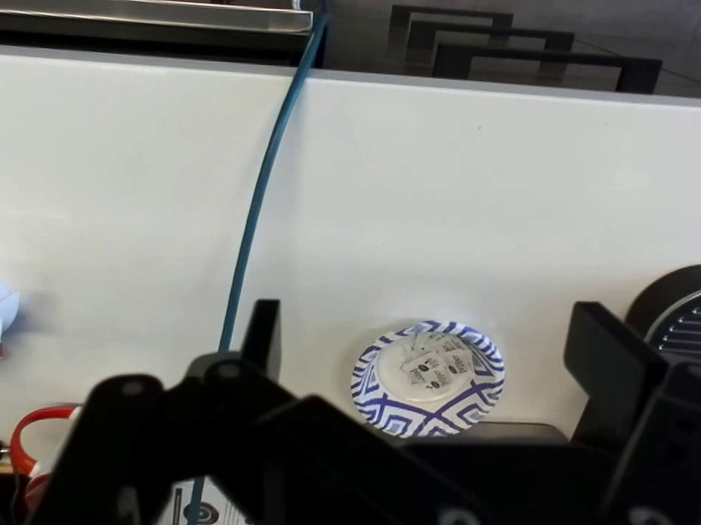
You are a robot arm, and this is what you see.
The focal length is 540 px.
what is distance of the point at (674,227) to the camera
0.488m.
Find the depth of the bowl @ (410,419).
0.570m.
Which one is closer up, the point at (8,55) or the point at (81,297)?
The point at (8,55).
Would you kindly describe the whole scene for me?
A black gripper is held over a white tabletop, with a blue cable running across it. A round paper dish holding small printed packets sits between the gripper's fingers, and a dark round object with slats is partly visible at the right. Something with a red handle is at the lower left, and black frames stand beyond the table's far edge.
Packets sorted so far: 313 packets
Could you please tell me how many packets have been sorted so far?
313 packets
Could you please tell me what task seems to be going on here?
Handling small packets on a tabletop
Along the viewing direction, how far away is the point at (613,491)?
0.076m.
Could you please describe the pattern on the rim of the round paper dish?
The rim has a blue geometric line pattern on a white background.
